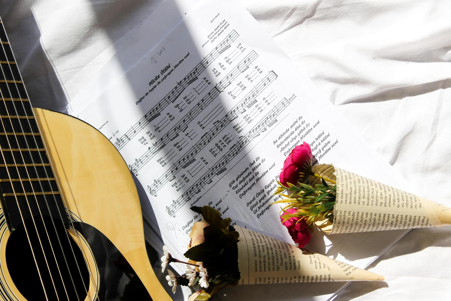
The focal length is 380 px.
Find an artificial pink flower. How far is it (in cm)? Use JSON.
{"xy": [296, 164], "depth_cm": 38.6}
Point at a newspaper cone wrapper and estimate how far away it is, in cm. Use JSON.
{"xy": [290, 263], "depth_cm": 36.7}
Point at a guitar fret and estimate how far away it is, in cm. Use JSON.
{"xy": [30, 193], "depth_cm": 36.9}
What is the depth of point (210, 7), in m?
0.44
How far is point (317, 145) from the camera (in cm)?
41.3
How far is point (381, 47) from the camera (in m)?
0.43
